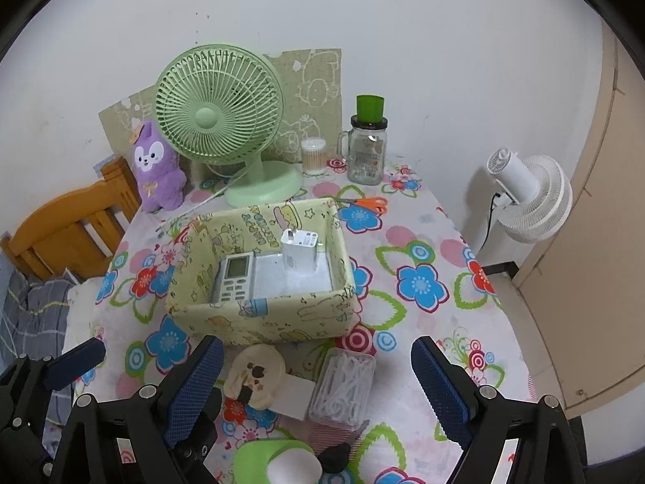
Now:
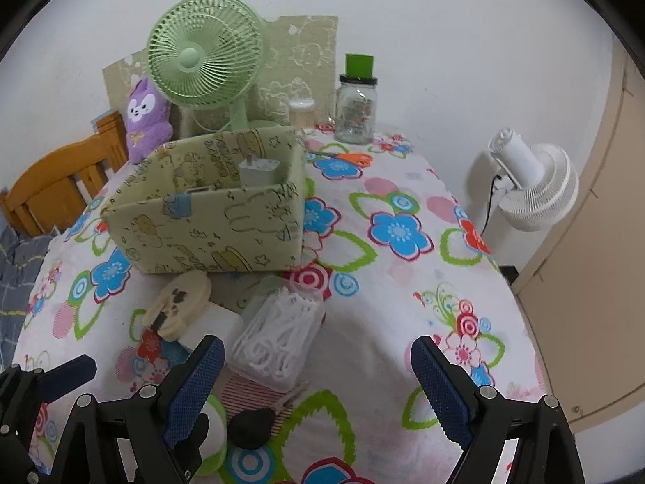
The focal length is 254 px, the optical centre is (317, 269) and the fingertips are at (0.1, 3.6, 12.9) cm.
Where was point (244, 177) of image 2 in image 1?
[287, 250]
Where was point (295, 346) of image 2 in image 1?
[359, 398]
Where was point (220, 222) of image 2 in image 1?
[292, 317]
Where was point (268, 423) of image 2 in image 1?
[345, 453]
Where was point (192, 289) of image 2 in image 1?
[268, 364]
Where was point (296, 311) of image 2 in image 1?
[356, 372]
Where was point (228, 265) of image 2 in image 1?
[292, 338]
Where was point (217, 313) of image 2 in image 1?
[297, 383]
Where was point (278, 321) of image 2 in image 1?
[345, 383]
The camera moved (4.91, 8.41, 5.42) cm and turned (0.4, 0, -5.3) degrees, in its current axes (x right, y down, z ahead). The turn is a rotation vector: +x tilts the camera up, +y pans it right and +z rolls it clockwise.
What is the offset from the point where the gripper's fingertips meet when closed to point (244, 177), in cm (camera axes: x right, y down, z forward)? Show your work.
In image 1: (287, 250)
Lens distortion: too large to triangulate
Estimated depth: about 28.0 cm
Right of the camera: about -8.7 cm
Down from the camera: about -11.0 cm
From the fingertips = (right, down, depth) - fingertips = (-8.7, -11.0, 28.0) - (0.1, 3.6, 12.9) = (-8.8, -14.6, 15.1) cm
Between the fingers? no
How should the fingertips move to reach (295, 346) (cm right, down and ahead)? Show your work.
In image 1: (359, 398)
Lens distortion: too large to triangulate
Estimated depth: about 18.7 cm
Right of the camera: about -1.7 cm
Down from the camera: about 5.9 cm
From the fingertips = (right, down, depth) - fingertips = (-1.7, 5.9, 18.7) - (0.1, 3.6, 12.9) = (-1.8, 2.3, 5.8) cm
Between the fingers? no
